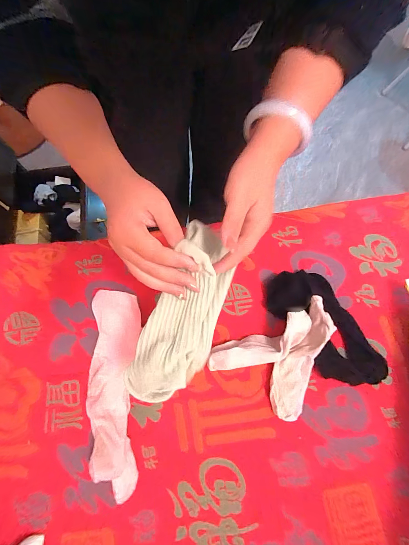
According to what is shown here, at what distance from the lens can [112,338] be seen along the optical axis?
1.262 ft

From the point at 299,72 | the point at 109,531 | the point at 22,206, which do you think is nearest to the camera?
the point at 299,72

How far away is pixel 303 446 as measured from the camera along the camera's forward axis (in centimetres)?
37.4

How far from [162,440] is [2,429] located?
245 mm

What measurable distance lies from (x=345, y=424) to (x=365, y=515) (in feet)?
0.38

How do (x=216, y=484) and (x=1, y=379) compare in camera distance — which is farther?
(x=1, y=379)

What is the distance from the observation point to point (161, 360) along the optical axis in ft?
0.78

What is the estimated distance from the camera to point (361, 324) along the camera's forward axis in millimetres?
415

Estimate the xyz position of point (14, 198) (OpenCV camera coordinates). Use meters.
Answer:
(-0.652, -0.255, 0.871)

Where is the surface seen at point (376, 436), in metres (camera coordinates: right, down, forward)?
(0.253, 0.241, 0.374)

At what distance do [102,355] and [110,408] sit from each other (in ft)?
0.25

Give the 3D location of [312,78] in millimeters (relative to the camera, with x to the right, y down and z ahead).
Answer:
(103, -185, 242)

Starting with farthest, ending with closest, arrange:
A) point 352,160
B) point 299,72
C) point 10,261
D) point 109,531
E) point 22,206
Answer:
point 352,160
point 22,206
point 10,261
point 109,531
point 299,72

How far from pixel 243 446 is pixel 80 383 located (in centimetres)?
26.5

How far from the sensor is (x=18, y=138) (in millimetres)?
1175

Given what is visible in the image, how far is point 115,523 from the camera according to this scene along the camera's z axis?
35.0cm

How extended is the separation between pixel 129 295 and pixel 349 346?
0.35 metres

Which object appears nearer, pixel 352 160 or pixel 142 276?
pixel 142 276

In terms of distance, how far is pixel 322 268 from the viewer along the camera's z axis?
442 millimetres

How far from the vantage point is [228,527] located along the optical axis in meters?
0.35

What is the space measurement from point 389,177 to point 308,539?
129.2 centimetres

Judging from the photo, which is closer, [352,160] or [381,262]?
[381,262]

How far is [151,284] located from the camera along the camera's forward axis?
263 mm
